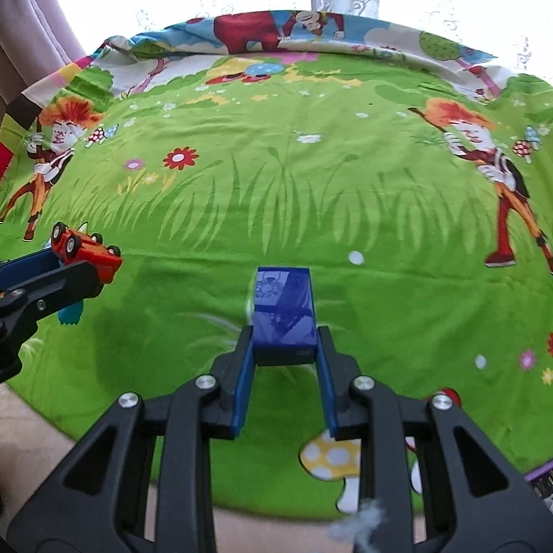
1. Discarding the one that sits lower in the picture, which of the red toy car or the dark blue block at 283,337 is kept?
the red toy car
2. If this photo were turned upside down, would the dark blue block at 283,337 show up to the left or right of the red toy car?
left
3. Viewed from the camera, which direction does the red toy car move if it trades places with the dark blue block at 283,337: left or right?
right
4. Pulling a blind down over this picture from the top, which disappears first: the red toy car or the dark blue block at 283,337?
the red toy car
